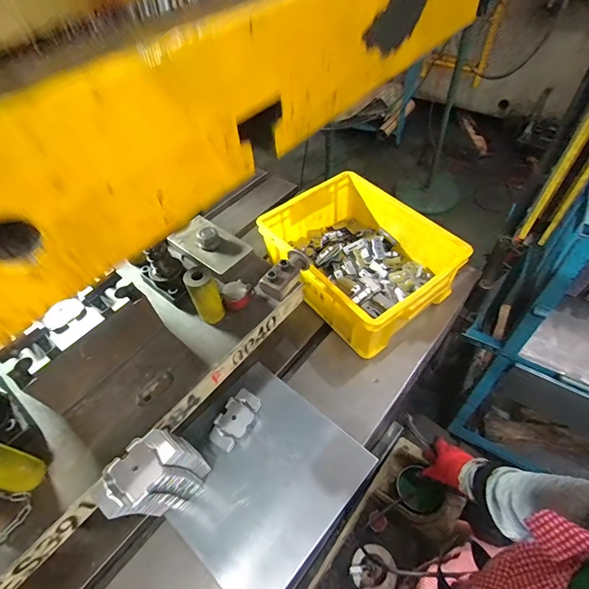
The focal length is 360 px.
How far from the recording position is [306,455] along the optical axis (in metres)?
0.585

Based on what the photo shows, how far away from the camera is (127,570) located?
490 mm

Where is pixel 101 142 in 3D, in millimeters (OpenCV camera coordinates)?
(-85, -67, 160)

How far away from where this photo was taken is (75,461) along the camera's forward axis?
46.9 cm

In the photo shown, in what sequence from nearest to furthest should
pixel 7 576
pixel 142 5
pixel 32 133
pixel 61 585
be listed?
pixel 32 133
pixel 142 5
pixel 7 576
pixel 61 585

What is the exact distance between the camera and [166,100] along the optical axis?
0.571 feet

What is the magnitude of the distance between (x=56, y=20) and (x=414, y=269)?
70.1cm

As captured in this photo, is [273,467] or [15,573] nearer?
[15,573]

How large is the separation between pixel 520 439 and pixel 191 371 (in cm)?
132.9

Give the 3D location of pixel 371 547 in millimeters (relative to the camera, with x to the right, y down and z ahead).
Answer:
(126, 414, 597)

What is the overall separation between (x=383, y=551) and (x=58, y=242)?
65.9cm

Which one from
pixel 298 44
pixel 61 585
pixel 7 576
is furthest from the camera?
pixel 61 585

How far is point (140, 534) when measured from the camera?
549mm

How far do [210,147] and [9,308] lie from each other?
129 mm

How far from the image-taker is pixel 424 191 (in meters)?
2.617

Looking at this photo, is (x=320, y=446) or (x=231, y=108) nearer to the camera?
(x=231, y=108)

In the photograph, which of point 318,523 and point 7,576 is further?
point 318,523

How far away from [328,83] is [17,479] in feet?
1.750

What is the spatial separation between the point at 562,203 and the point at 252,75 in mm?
712

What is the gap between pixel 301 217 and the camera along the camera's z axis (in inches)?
32.49

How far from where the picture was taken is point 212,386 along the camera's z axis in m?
0.560

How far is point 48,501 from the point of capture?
445 millimetres

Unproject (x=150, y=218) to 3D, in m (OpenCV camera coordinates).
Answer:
(-0.080, -0.042, 0.201)
